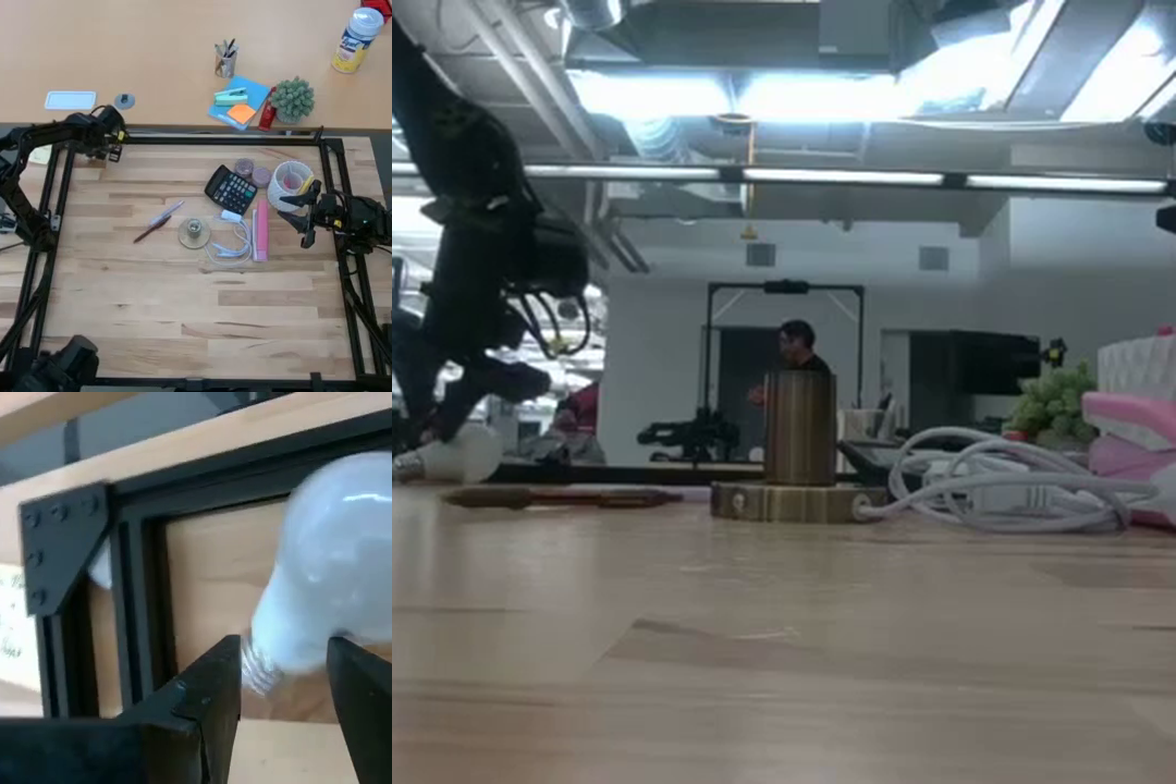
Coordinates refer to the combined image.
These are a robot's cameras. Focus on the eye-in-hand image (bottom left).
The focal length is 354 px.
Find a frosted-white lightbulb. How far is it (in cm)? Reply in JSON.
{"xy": [368, 556], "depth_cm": 9.7}
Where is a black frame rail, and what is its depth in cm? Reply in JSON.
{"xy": [135, 588], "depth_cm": 15.7}
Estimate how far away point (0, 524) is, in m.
0.22
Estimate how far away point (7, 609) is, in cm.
22.1
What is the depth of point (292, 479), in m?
0.13
